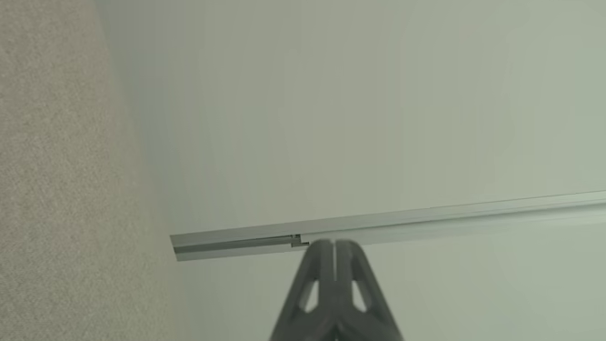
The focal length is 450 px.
**Question:** From this vantage point, how far off is the spot at pixel (481, 114)?
**Answer:** Around 28.0 inches

**Question:** From this vantage point, how far off is the spot at pixel (236, 108)?
**Answer:** Around 29.1 inches

**Question:** From this vantage point, how far off is the spot at pixel (552, 176)?
**Answer:** Around 29.3 inches

